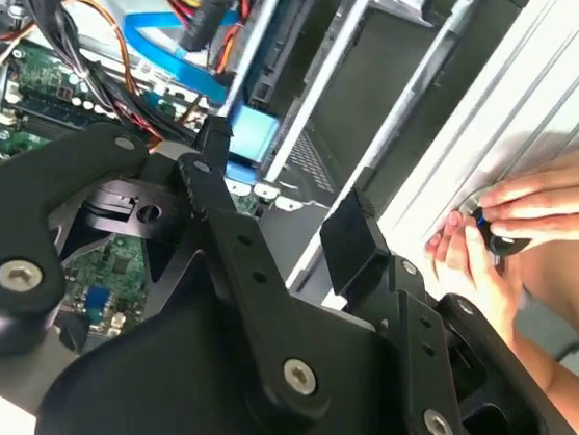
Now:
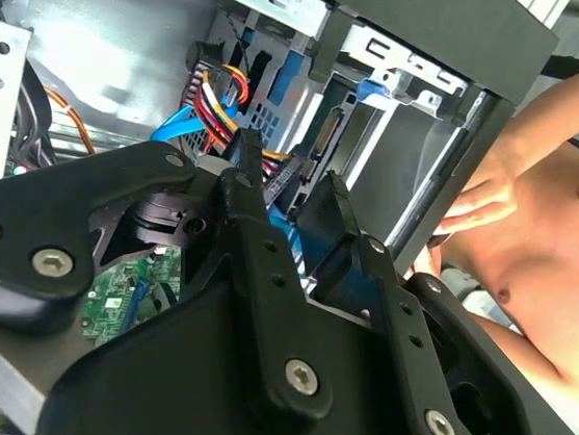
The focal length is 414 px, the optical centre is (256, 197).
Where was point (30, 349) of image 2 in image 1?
on the gripper
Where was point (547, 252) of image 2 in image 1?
out of view
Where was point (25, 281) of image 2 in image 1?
on the gripper
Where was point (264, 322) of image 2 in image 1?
on the gripper
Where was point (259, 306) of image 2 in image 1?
on the gripper
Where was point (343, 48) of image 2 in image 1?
out of view
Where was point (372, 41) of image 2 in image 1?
out of view
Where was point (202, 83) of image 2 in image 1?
out of view
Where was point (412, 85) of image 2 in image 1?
out of view
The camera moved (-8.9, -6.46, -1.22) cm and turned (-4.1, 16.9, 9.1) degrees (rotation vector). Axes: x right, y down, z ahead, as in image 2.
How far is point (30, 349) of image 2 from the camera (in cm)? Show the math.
Match in image 1: it moves with the camera, so can't triangulate
Depth ~ 6.1 cm
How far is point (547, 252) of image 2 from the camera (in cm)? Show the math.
Match in image 1: out of view, so can't triangulate
Depth ~ 66.5 cm
